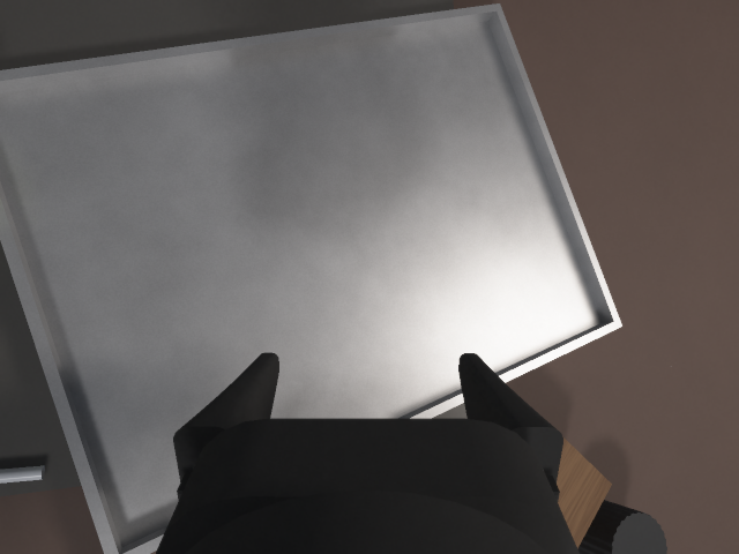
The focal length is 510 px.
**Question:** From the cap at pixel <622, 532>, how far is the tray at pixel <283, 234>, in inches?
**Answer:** about 8.8in

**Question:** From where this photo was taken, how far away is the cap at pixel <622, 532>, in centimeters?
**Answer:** about 25.5cm

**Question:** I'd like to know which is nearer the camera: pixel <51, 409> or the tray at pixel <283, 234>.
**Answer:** pixel <51, 409>

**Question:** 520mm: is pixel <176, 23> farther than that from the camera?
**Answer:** no

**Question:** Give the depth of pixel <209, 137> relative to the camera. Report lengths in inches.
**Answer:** about 9.5in

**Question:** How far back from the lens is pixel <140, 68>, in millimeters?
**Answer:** about 233mm

